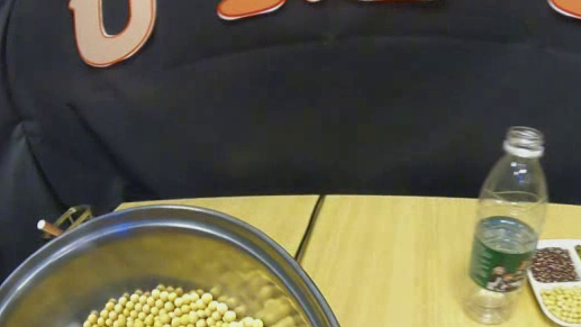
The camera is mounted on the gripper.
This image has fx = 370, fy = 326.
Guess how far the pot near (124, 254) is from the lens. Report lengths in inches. about 8.3 in
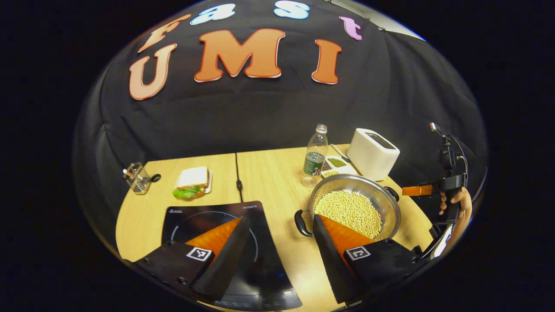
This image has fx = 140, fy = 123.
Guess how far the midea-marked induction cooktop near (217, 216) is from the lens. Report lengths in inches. about 10.8 in
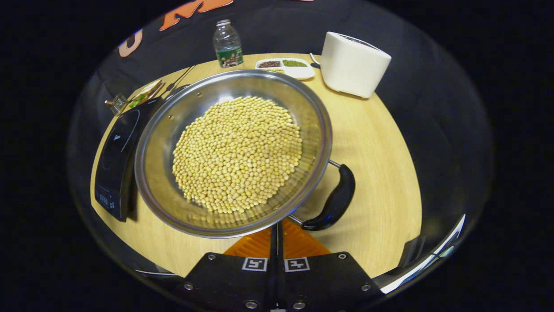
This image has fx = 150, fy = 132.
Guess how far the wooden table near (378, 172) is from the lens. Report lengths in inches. about 8.0 in
